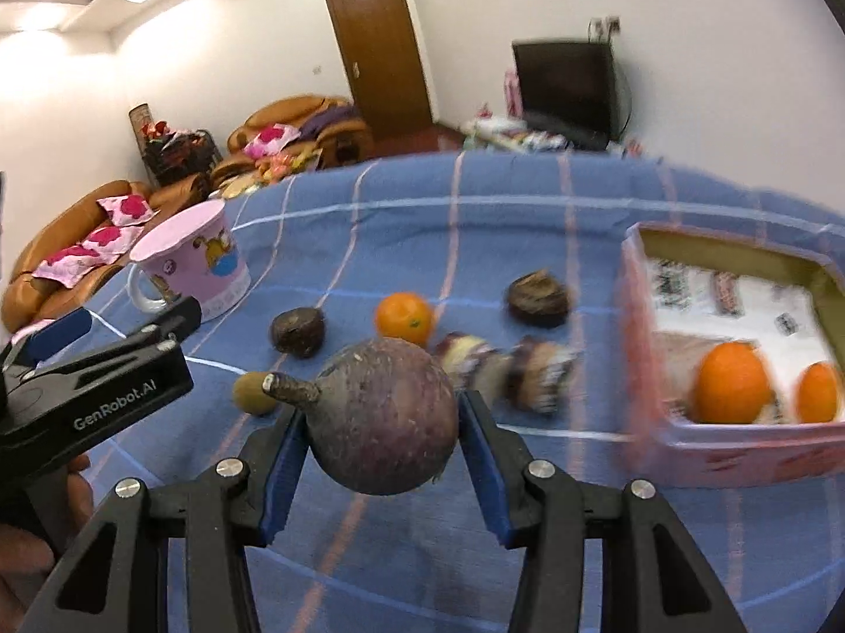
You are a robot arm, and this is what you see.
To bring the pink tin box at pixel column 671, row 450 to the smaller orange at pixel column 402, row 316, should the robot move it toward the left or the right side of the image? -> Left.
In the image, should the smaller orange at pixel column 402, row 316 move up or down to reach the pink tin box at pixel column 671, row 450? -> Down.
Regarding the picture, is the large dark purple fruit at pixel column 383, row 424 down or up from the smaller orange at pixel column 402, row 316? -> Down.
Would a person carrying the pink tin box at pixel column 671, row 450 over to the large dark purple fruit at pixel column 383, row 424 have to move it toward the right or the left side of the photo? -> Left.
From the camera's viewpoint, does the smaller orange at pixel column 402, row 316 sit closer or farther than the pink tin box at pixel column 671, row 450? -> Farther.
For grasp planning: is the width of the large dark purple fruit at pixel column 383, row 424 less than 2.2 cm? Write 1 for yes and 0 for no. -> 0
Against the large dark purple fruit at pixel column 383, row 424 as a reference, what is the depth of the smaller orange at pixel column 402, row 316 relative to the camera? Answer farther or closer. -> Farther.
